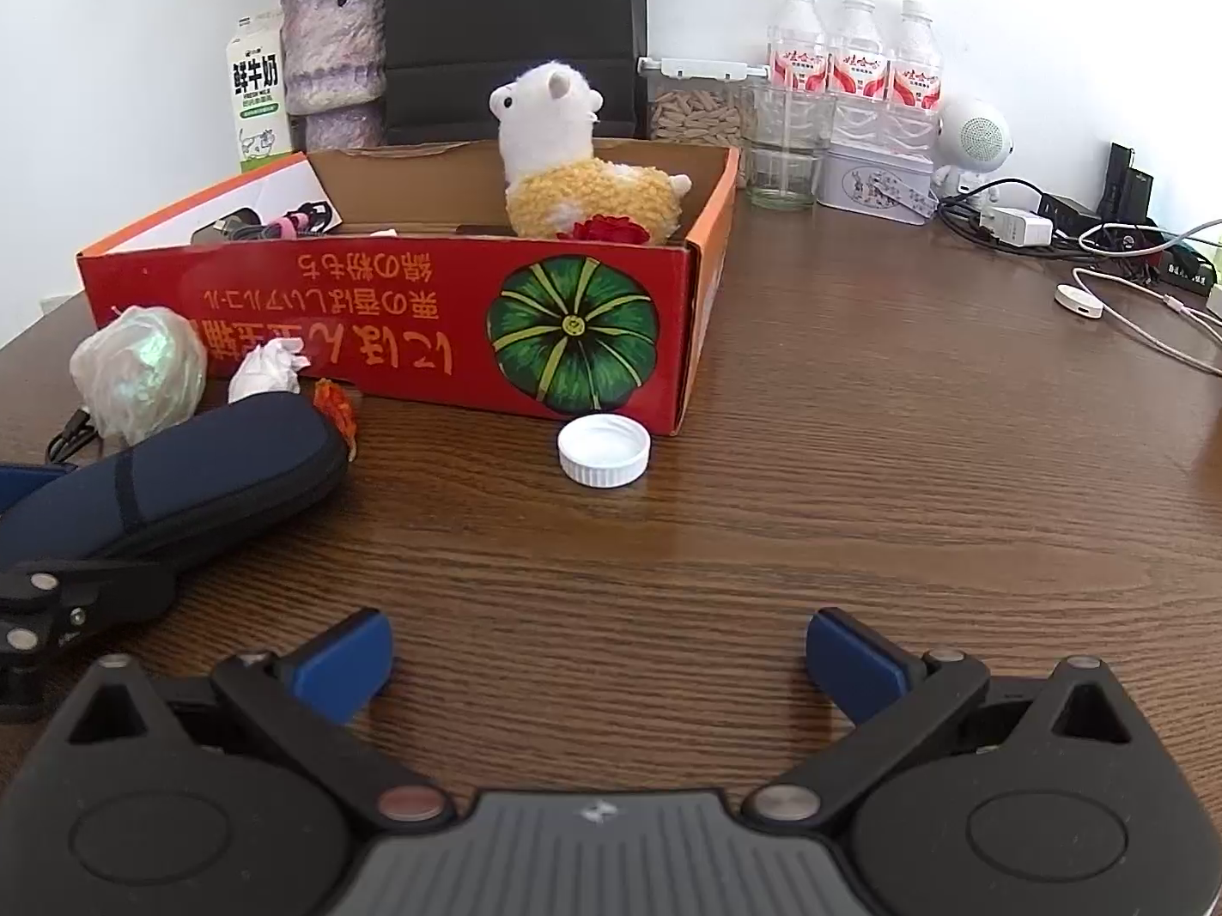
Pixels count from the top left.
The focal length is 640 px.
<question>Tell me the distance between the camera and the white cap.
(1) 20.9 centimeters
(2) 39.8 centimeters
(3) 75.8 centimeters</question>
<answer>1</answer>
<question>Width of the white cap please.
(1) 3.0 centimeters
(2) 1.0 centimeters
(3) 1.8 centimeters
(4) 0.6 centimeters</question>
<answer>1</answer>
